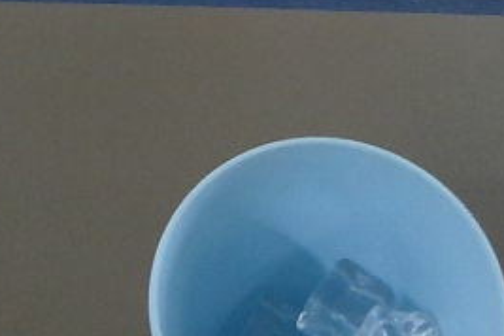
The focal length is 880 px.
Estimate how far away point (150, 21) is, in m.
0.33
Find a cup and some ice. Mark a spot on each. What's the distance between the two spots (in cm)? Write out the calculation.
Cup: pixel (297, 204), depth ≈ 22.6 cm
Ice: pixel (348, 293), depth ≈ 23.6 cm
Gap across the image ≈ 2.9 cm
Depth gap = 23.6 - 22.6 = 1.0 cm
Distance = √(gap across the image² + depth gap²) = √(2.9² + 1.0²) = 3.1 cm
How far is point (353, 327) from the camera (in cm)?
23.0
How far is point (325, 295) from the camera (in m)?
0.24
